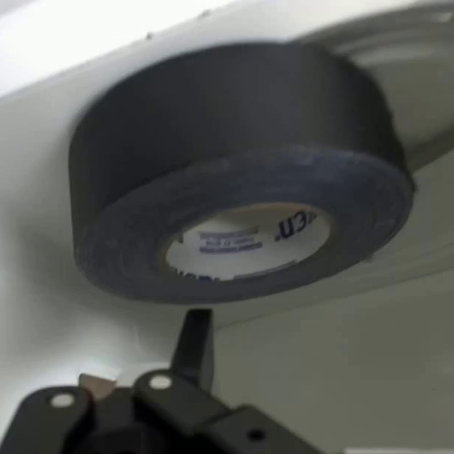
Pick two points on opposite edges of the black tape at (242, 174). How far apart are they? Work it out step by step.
Real size ≈ 13.8 cm
Opposite edges: (71, 204), (399, 140)
Size in the image = √((399 − 71)² + (204 − 140)²) = 334 px
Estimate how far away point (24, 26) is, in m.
0.206
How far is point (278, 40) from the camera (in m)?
0.205
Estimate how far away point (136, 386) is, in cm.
11.2
